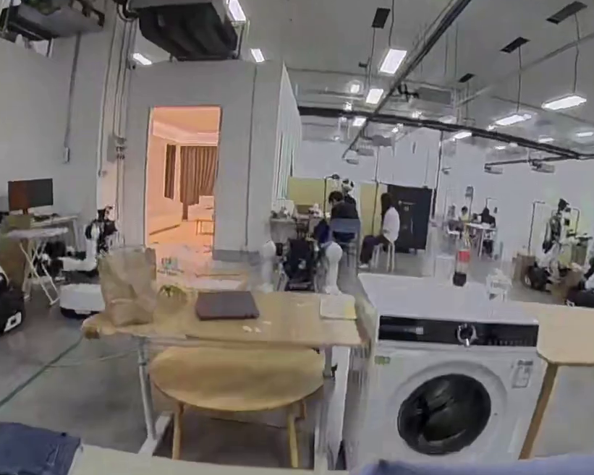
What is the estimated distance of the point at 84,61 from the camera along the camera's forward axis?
516.9 cm

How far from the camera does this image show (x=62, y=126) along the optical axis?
525.2cm

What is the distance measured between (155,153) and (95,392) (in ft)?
16.488

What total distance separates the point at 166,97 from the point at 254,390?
216.32 inches

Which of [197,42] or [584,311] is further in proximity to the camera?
[197,42]

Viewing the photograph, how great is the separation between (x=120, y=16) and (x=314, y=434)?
5940mm

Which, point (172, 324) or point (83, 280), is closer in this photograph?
point (172, 324)

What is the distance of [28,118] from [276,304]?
4964mm

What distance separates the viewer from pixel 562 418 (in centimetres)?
205.1

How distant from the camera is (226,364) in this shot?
1729mm

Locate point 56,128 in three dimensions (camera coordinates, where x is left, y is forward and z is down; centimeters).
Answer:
(338.3, 519.2, -166.1)

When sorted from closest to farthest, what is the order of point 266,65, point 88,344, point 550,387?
point 550,387 < point 88,344 < point 266,65

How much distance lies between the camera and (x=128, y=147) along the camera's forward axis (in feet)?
19.550

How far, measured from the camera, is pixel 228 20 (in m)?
5.257

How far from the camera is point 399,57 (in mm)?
6275

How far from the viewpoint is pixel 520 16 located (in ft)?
21.655

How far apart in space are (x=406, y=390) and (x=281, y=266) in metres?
1.623

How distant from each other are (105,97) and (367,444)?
5728mm

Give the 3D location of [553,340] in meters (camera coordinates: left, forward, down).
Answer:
(-0.974, 1.323, 0.362)

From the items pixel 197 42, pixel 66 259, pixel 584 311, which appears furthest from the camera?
pixel 197 42

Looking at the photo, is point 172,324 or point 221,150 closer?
point 172,324

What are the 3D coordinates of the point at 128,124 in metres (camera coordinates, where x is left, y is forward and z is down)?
(2.559, 5.921, -1.783)

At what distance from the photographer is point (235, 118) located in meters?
5.973
